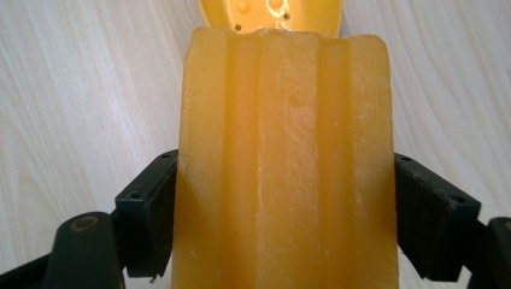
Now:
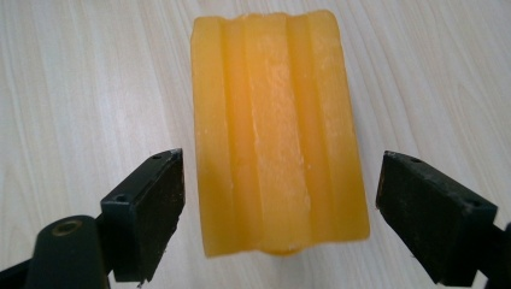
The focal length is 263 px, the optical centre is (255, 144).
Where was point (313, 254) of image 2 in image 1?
hidden
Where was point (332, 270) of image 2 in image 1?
hidden
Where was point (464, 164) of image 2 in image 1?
[462, 34]
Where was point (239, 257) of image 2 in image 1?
hidden
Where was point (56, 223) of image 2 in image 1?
on the gripper
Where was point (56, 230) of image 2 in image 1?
on the gripper
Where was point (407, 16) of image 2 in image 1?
out of view
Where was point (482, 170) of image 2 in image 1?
[479, 39]
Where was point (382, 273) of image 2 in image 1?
hidden
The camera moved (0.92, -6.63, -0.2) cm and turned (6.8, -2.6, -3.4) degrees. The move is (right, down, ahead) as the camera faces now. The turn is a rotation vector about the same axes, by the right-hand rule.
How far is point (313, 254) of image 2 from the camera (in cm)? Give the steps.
Match in image 1: hidden, so can't triangulate
Depth ≈ 18.8 cm
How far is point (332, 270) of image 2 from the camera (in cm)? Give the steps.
Match in image 1: hidden, so can't triangulate
Depth ≈ 18.7 cm
